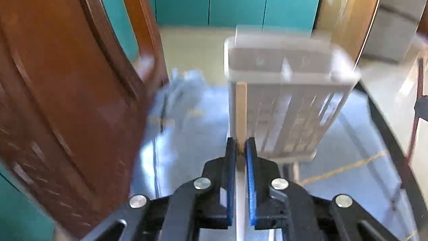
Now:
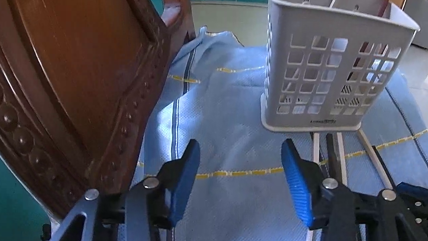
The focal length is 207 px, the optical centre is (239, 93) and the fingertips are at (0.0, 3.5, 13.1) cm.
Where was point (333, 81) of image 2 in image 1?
[282, 127]
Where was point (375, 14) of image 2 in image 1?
[317, 71]
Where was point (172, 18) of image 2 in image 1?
[146, 71]
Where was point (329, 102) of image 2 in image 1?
[282, 142]
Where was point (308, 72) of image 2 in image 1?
[260, 122]
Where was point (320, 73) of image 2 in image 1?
[270, 123]
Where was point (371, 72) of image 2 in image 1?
[315, 117]
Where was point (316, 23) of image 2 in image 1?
[262, 88]
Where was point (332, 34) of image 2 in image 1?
[276, 94]
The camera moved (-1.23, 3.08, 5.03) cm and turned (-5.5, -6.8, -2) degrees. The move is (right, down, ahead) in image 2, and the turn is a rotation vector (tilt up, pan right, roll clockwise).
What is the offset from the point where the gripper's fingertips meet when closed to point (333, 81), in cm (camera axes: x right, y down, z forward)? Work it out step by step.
Same point in image 1: (282, 127)
Lens distortion: small
With the camera's turn undone = (282, 127) rotated by (5.5, 6.8, 2) degrees = (307, 110)
Disparity in y = 110 − 81 = 29 px
Pixels from centre = 110 − 93 = 17 px
Depth = (focal length × move down − pixels from centre × move ahead) / disparity = (207 × 3.08 − 17 × 5.03) / 29 = (637.56 − 85.51) / 29 = 552.05 / 29 = 19.0 cm
Right of the camera ≈ 9.3 cm
Down from the camera ≈ -1.2 cm
From the fingertips = (right, down, depth) − fingertips = (9.3, -1.2, 19.0) − (0.0, 3.5, 13.1) = (9.3, -4.7, 5.9) cm
If I closed now, would that point be between the fingertips? no
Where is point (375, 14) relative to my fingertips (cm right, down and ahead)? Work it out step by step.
Same point in image 1: (317, 71)
Lens distortion: too large to triangulate
Depth ≈ 18.5 cm
Right of the camera ≈ 15.4 cm
Down from the camera ≈ -8.8 cm
From the fingertips = (right, down, depth) − fingertips = (15.4, -8.8, 18.5) − (0.0, 3.5, 13.1) = (15.4, -12.3, 5.4) cm
If I closed now, would that point be between the fingertips? no
